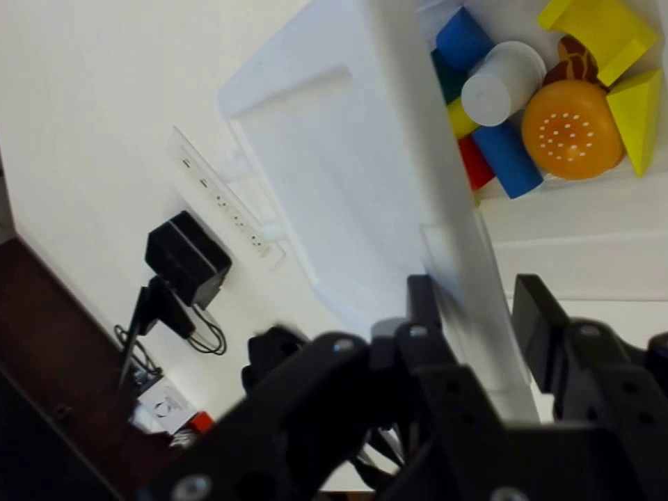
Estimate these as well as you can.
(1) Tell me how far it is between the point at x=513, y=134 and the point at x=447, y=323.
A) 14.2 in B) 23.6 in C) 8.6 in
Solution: C) 8.6 in
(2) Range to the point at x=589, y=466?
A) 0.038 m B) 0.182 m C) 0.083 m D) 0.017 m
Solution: C) 0.083 m
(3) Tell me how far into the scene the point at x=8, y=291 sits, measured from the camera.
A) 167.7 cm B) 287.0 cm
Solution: A) 167.7 cm
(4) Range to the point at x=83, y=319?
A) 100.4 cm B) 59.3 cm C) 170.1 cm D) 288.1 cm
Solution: C) 170.1 cm
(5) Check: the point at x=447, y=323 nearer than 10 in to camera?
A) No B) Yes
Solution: B) Yes
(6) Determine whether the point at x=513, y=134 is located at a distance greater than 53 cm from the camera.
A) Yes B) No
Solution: B) No
